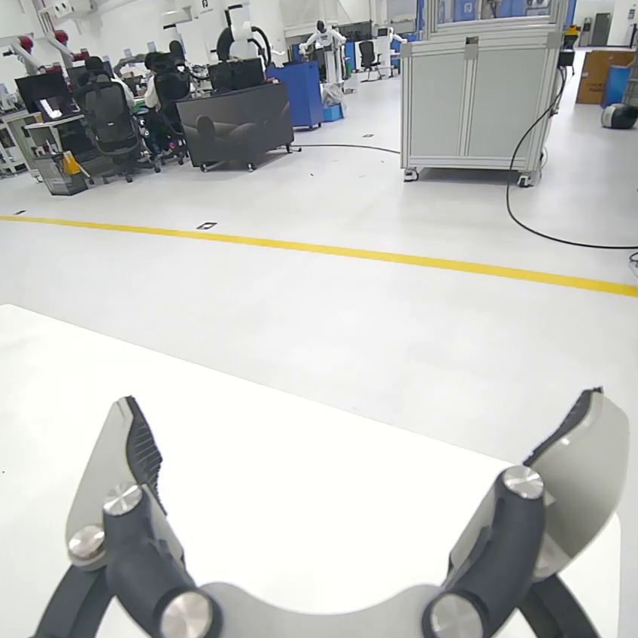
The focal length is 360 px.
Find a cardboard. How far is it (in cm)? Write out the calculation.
Position in the image: (599, 62)
Edge pixels: (600, 102), (610, 49)
Size in pixels = sqrt((610 - 600)**2 + (102 - 49)**2) = 54 px
Physical size ~ 57.1 cm
Distance = focal length * physical size / size in pixels = 360 * 57.1 / 54 = 380.7 cm
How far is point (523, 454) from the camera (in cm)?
99.0
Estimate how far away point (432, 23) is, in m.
2.34
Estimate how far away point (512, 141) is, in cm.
232.0
